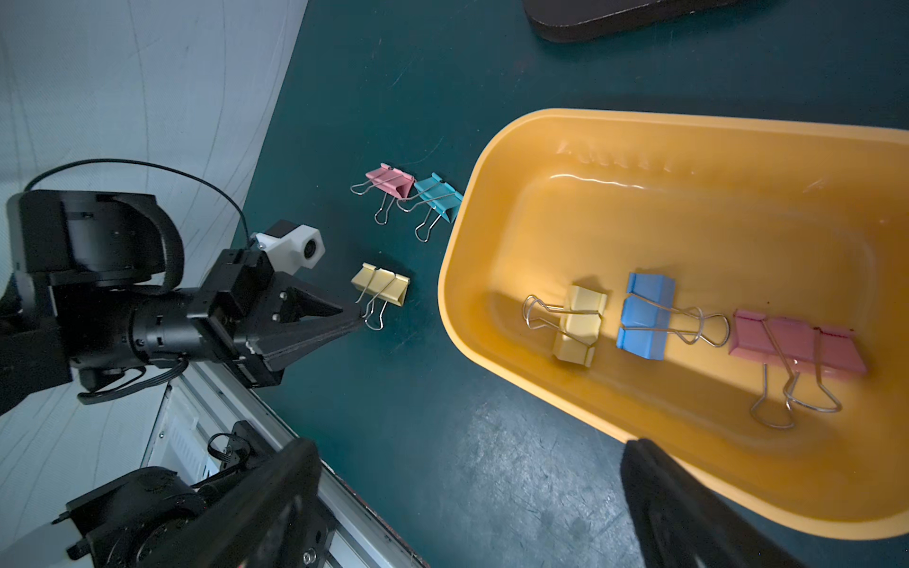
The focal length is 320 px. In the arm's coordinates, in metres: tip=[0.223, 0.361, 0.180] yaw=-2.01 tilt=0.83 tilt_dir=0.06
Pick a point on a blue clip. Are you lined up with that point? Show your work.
Blue clip: pixel (440, 196)
Going straight down, the gripper lands at: (567, 401)
Error right in the image ≈ -0.111 m
Error up in the image ≈ 0.181 m
Image right, in the arm's axes = (cos(yaw), sin(yaw)) = (cos(-2.01), sin(-2.01)) = (-0.425, -0.905)
Image up, in the arm's axes = (-sin(yaw), cos(yaw)) = (0.905, -0.425)
Move = error right · image right + error up · image up = -0.111 · (-0.425, -0.905) + 0.181 · (0.905, -0.425) = (0.211, 0.024) m
New position = tip + move = (0.223, 0.361) + (0.211, 0.024) = (0.434, 0.385) m
Length of the move = √(0.211² + 0.024²) = 0.212 m
Lined up (within 0.02 m)? 0.212 ≥ 0.02, so no
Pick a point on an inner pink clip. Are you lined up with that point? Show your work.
Inner pink clip: pixel (797, 336)
Going straight down, the gripper lands at: (567, 401)
Error right in the image ≈ 0.131 m
Error up in the image ≈ 0.041 m
Image right, in the arm's axes = (cos(yaw), sin(yaw)) = (cos(-2.01), sin(-2.01)) = (-0.425, -0.905)
Image up, in the arm's axes = (-sin(yaw), cos(yaw)) = (0.905, -0.425)
Move = error right · image right + error up · image up = 0.131 · (-0.425, -0.905) + 0.041 · (0.905, -0.425) = (-0.019, -0.136) m
New position = tip + move = (0.223, 0.361) + (-0.019, -0.136) = (0.204, 0.225) m
Length of the move = √((-0.019)² + (-0.136)²) = 0.137 m
Lined up (within 0.02 m)? 0.137 ≥ 0.02, so no
